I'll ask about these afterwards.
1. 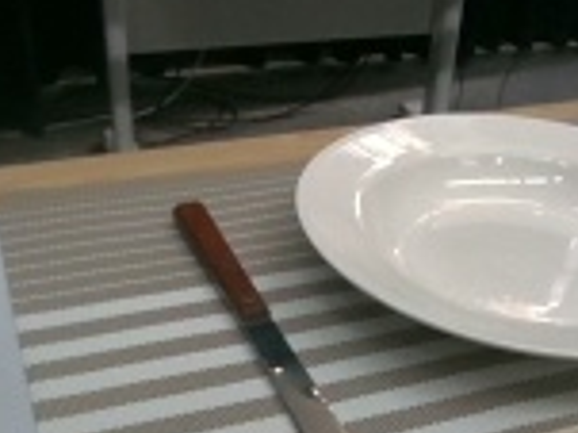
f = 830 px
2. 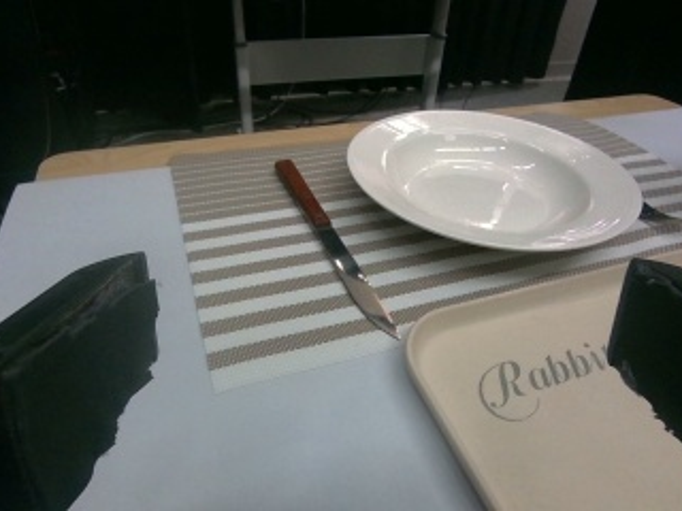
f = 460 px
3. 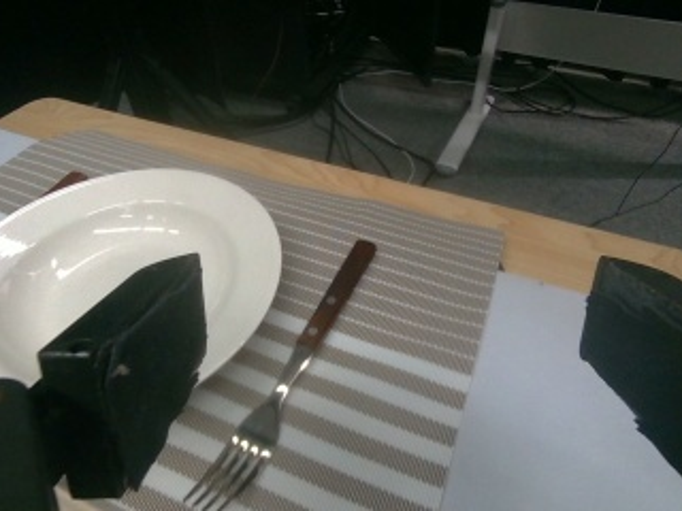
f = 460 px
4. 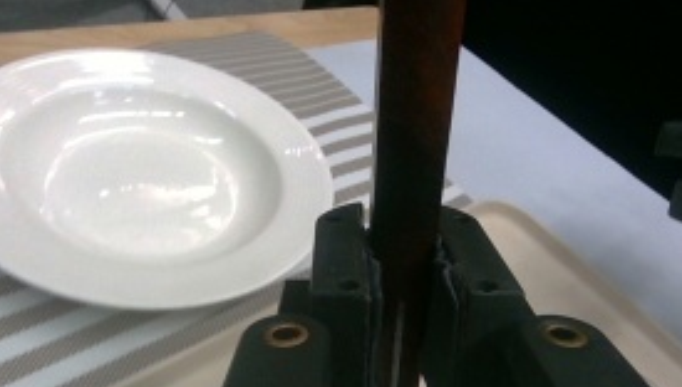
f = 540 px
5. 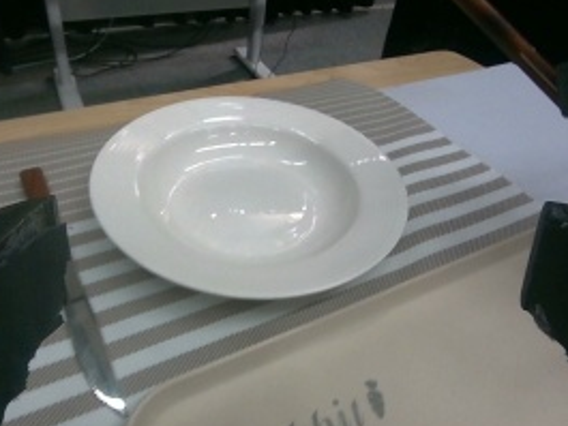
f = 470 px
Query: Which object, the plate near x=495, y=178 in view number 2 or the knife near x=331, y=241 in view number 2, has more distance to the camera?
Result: The plate.
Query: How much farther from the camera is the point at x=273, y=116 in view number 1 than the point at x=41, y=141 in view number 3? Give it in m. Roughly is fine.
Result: 1.7 meters.
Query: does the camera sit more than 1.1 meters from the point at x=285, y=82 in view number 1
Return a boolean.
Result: True
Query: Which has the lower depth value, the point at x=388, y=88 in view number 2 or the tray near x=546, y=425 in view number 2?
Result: The tray near x=546, y=425 in view number 2.
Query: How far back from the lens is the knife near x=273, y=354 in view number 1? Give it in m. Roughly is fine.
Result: 0.3 meters.
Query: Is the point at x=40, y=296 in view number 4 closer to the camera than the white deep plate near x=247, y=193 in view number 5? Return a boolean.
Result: True
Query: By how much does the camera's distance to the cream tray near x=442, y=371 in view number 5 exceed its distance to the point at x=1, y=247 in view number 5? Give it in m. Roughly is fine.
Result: 0.2 meters.
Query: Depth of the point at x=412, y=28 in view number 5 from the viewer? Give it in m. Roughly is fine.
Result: 1.5 meters.
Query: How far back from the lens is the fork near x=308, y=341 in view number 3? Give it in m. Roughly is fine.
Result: 0.3 meters.
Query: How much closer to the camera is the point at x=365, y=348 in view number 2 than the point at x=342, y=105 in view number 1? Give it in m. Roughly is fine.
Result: 2.0 meters.
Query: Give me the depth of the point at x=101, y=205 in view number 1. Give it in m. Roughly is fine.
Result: 0.4 meters.
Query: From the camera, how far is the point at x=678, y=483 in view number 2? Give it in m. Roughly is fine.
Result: 0.2 meters.
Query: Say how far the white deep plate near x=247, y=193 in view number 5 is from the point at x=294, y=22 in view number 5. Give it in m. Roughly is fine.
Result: 2.3 meters.
